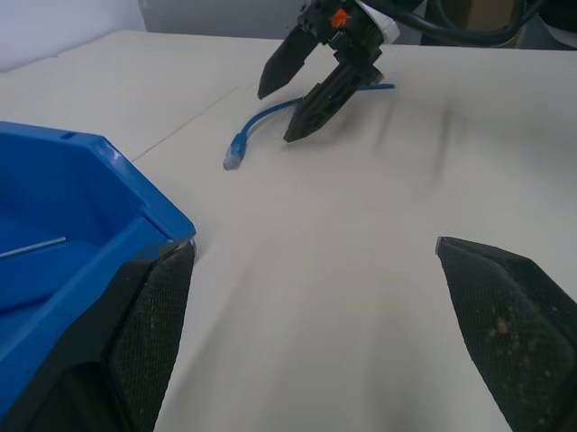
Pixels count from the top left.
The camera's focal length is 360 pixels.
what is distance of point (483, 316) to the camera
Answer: Around 0.078 metres.
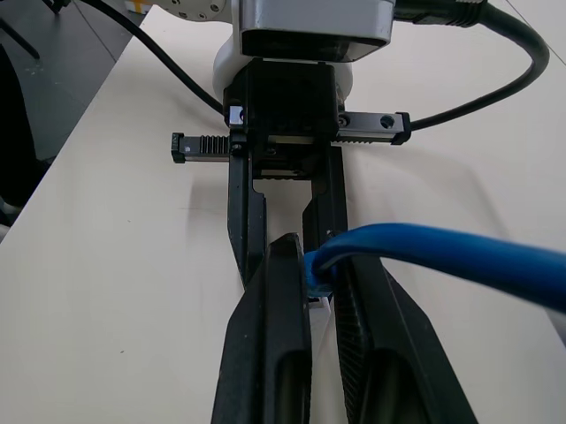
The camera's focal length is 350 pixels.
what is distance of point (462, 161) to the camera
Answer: Around 0.226 metres.
